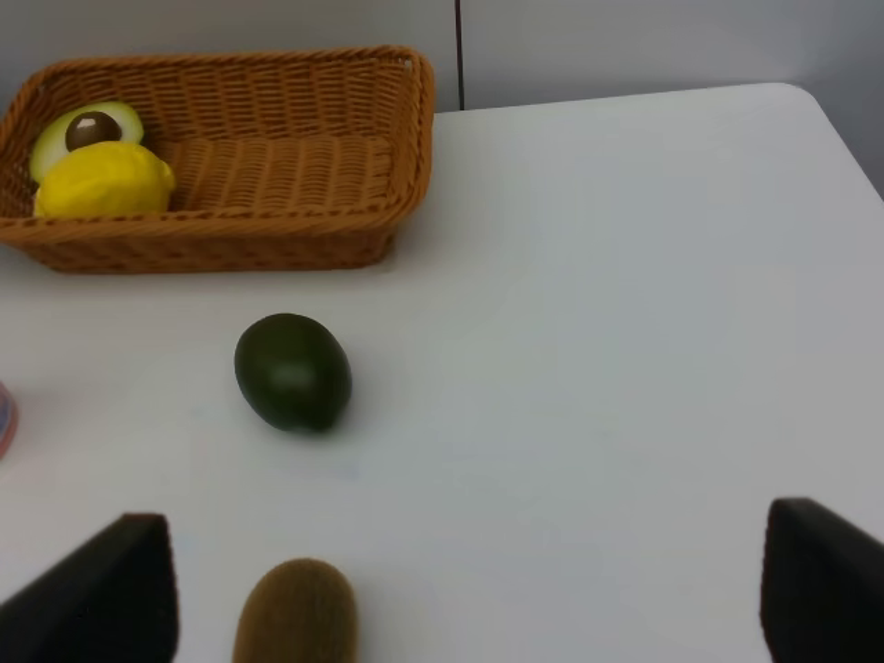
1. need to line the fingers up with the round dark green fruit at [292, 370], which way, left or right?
That's left.
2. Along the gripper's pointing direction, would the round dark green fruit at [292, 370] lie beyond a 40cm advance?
Nope
